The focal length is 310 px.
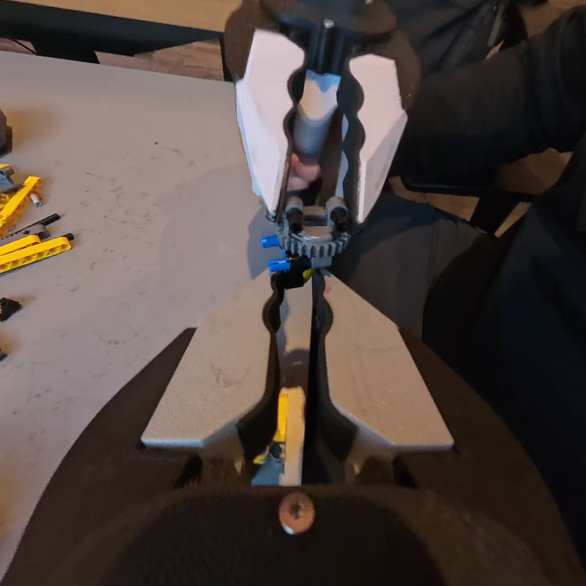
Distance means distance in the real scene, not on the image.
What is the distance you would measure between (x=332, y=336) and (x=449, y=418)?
38mm

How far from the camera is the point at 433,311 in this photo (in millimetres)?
315

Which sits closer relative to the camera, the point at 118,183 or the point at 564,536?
the point at 564,536

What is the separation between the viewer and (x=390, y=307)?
336 mm

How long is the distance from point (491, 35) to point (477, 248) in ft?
1.876

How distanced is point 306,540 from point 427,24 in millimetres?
846

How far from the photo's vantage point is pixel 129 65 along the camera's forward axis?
47.8 cm

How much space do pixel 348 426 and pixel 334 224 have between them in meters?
0.069

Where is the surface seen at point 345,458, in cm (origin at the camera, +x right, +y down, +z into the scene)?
(1.3, 4.0, 7.3)

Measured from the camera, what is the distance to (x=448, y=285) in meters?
0.313

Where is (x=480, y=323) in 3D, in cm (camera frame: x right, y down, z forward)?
(15.2, 2.5, 24.3)

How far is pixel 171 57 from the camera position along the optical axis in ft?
4.374

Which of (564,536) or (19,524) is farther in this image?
(19,524)

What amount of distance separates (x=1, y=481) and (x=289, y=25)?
0.284 metres

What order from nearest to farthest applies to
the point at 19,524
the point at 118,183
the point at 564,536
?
the point at 564,536, the point at 19,524, the point at 118,183

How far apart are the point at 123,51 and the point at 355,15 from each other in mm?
386

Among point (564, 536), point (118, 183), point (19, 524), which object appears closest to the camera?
point (564, 536)

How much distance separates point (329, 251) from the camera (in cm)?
11.4

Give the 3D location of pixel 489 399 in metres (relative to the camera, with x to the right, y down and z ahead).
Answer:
(0.148, 0.081, 0.225)

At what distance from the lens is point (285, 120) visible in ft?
0.399

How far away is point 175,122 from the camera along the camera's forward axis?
34.0 centimetres

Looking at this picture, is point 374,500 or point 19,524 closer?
point 374,500

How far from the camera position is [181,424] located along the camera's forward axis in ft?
0.221
